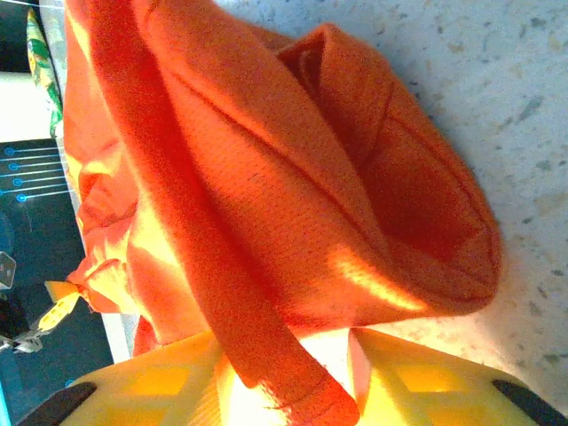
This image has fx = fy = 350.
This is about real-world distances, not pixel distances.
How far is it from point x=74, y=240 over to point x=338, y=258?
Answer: 90.4 cm
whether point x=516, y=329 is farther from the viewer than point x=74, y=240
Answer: no
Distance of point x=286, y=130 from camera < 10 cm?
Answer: yes
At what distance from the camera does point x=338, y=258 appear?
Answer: 7.1 cm
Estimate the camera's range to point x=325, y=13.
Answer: 9.3 cm
